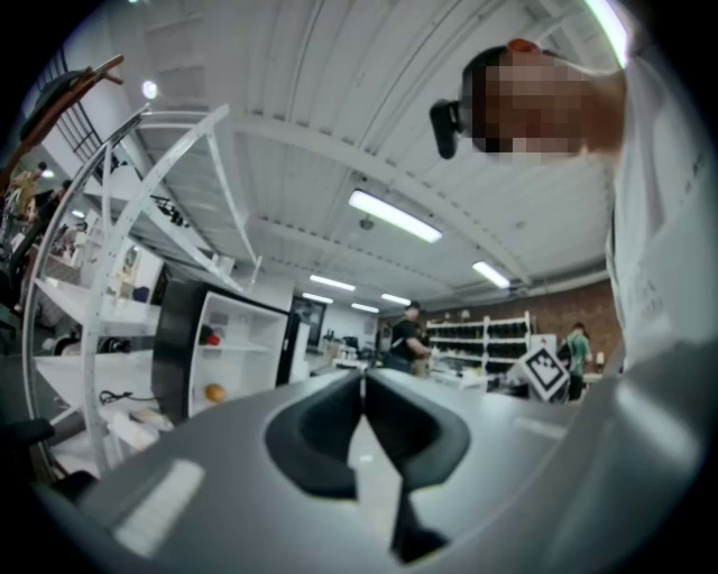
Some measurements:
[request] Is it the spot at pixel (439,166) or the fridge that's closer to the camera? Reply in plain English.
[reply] Between the fridge and the spot at pixel (439,166), the nearer to the camera turns out to be the fridge.
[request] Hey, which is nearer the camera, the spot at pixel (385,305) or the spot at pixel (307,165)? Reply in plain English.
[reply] From the camera's viewpoint, the closer of the spot at pixel (385,305) and the spot at pixel (307,165) is the spot at pixel (307,165).
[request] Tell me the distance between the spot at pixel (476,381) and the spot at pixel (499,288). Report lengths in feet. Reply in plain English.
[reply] The spot at pixel (476,381) and the spot at pixel (499,288) are 9.2 ft apart.
